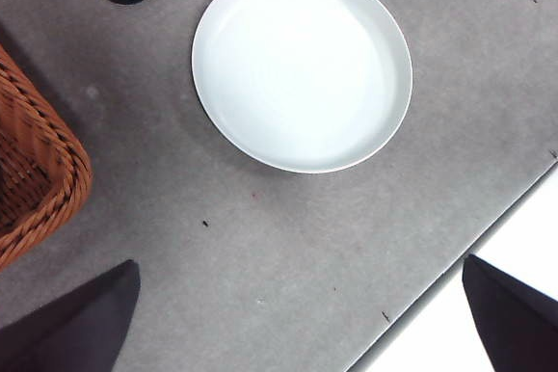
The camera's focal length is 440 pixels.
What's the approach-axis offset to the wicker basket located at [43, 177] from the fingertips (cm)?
18.8cm ahead.
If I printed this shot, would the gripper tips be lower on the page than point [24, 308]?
No.
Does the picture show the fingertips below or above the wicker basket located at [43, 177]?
In the picture, the fingertips are below the wicker basket located at [43, 177].
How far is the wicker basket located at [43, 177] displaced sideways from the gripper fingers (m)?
Something like 0.187m to the left.
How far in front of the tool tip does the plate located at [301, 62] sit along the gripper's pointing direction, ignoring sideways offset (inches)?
Still 11.2in.
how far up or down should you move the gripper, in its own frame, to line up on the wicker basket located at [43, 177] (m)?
It's 0.049m down in the gripper's frame.
